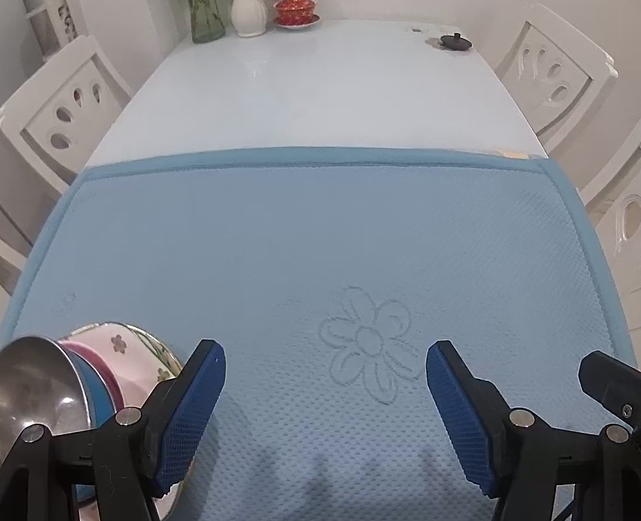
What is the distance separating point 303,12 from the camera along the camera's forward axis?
0.713 m

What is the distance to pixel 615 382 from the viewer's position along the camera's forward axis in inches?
3.42

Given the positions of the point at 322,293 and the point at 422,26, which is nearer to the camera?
the point at 322,293

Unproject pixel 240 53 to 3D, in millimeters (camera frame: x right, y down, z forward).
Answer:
(-182, -466, 692)

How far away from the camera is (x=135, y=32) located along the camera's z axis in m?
0.649

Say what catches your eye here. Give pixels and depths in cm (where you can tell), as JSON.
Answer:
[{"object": "steel bowl", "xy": [28, 388], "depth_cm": 18.2}, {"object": "glass vase", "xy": [205, 6]}, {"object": "white table", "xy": [315, 81], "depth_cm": 58.7}, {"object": "blue mat", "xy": [327, 237], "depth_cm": 37.1}, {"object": "red lidded cup", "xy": [295, 8], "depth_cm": 70.3}, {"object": "pink bowl", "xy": [112, 350], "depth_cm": 26.3}]

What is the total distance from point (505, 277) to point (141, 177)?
46.9 centimetres

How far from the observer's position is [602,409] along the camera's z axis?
9.37 inches

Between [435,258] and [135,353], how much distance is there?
0.296 m

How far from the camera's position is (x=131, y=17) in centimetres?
61.5

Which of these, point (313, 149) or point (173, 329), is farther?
point (313, 149)

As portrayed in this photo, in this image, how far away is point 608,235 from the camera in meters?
0.396

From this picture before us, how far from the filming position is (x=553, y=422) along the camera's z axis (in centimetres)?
24.3

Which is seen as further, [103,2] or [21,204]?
[21,204]

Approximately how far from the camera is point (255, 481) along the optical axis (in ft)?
0.790

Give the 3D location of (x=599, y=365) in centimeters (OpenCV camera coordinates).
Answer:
(10.3, 4.0, 9.8)

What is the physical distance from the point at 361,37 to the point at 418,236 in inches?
23.85

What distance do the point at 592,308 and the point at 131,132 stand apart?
2.354 feet
